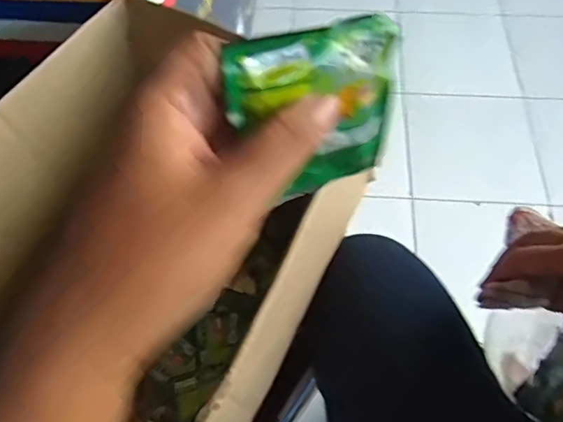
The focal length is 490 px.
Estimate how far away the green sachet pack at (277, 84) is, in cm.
20.0
